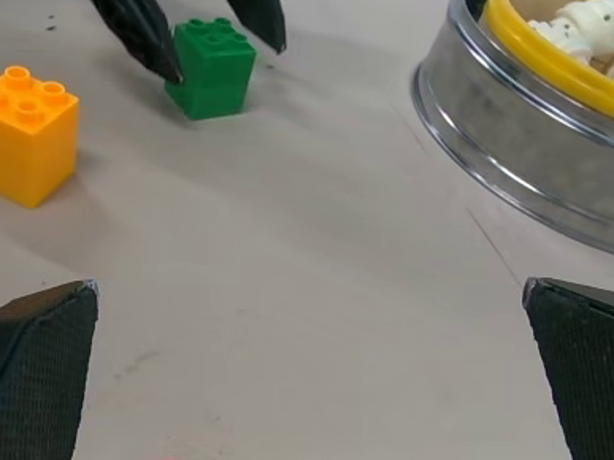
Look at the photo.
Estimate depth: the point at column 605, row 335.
83 mm
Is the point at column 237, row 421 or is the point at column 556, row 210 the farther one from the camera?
the point at column 556, row 210
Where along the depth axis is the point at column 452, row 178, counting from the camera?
352 mm
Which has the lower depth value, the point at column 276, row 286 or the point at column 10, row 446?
the point at column 10, row 446
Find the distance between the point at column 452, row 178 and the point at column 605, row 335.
275 mm
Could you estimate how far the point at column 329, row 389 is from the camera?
221 mm
